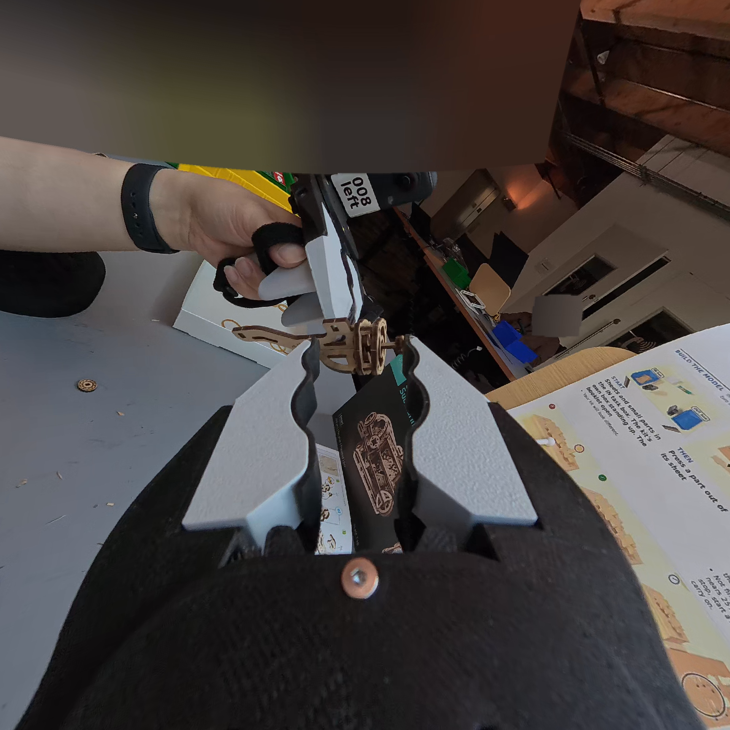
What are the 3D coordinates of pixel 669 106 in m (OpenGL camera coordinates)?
(3.484, 2.957, -3.506)

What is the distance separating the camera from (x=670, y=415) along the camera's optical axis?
1.012 feet

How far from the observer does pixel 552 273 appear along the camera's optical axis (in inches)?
182.47

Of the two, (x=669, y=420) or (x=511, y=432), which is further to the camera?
(x=669, y=420)

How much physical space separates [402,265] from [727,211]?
3.460 metres

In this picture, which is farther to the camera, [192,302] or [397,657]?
[192,302]

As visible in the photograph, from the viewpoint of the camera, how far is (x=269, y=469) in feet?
0.239

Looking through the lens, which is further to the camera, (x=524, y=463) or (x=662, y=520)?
(x=662, y=520)

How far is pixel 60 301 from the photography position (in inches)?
11.49

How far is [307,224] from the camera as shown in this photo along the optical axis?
0.187 meters

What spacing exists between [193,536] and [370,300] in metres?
0.748

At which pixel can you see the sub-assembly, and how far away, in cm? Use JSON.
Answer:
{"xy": [363, 347], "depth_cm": 15.4}

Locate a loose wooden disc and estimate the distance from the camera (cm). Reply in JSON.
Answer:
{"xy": [87, 385], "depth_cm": 27.5}

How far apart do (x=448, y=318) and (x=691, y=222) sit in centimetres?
362.5

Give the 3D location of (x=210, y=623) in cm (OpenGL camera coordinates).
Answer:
(-2.3, -3.8, -4.5)

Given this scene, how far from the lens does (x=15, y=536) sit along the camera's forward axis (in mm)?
197

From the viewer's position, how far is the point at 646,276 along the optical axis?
3774 mm

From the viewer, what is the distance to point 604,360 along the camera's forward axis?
1.196 feet

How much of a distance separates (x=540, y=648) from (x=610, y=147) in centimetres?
661.1
